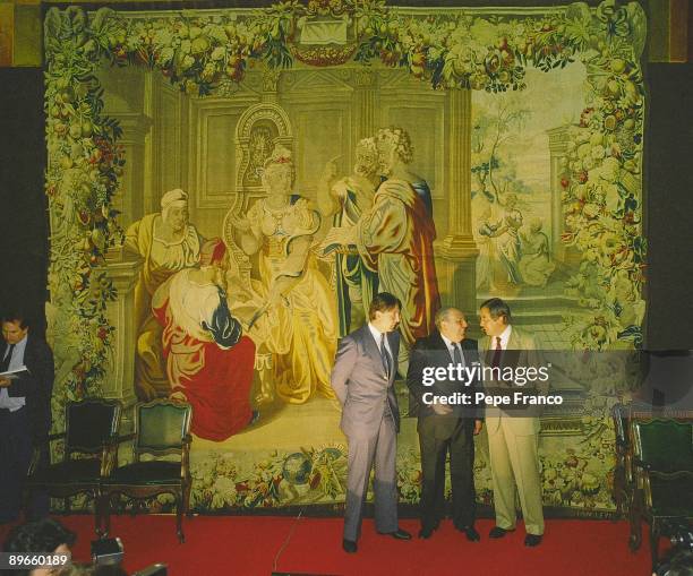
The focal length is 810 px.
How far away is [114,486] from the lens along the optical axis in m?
6.25

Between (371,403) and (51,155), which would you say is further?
(51,155)

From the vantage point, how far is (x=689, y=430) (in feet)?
21.2

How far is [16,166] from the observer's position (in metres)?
7.31

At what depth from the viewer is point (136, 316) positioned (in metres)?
7.34

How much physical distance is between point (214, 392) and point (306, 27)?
3336 mm

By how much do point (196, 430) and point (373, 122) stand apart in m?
3.16

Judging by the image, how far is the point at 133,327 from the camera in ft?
24.1

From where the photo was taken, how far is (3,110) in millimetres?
7301

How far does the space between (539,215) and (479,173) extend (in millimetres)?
640

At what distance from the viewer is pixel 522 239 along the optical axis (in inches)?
280

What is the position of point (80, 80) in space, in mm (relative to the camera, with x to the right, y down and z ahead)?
(-2384, -1861, 7301)

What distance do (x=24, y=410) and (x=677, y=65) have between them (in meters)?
6.28

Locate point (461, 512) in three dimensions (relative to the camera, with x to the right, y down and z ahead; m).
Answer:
(0.90, 1.76, 6.40)

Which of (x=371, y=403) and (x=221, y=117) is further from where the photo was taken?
(x=221, y=117)

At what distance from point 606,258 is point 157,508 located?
4.51 meters

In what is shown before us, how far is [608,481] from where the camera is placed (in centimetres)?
703

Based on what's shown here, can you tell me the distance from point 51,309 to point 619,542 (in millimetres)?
5188

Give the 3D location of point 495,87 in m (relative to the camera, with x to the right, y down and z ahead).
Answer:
(1.30, -1.75, 7.11)

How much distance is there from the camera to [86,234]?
7.26 metres
